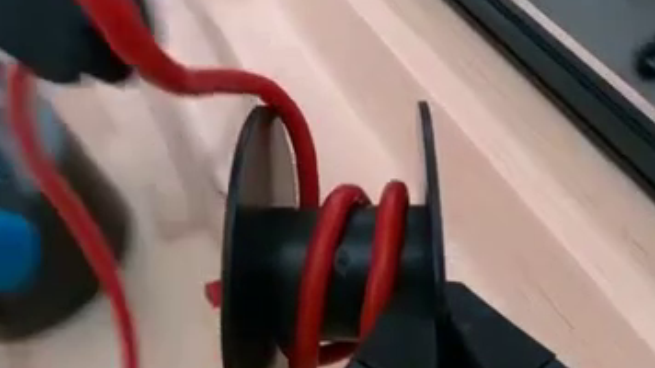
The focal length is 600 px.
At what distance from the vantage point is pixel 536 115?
0.327 meters

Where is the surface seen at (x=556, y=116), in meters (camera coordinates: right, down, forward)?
(0.128, -0.037, 0.324)

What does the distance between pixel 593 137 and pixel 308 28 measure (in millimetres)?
202

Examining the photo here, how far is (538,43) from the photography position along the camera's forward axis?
34.0 centimetres

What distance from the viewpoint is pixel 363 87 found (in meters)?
0.368

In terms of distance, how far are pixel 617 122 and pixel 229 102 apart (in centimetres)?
22.8

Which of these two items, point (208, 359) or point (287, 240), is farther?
point (208, 359)

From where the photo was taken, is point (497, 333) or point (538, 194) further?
point (538, 194)

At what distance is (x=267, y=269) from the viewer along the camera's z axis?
0.373 ft

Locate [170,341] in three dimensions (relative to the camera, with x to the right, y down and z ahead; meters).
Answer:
(-0.075, 0.076, 0.287)

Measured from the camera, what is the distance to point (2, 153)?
0.252m

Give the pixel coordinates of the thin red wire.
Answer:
[317, 278]

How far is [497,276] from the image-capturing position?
273 millimetres

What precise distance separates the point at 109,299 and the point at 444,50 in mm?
242

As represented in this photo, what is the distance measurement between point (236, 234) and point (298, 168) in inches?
1.22

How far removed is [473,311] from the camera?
8.7 cm

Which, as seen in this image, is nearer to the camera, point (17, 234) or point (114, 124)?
point (17, 234)

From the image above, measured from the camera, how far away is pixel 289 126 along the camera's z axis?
5.22 inches
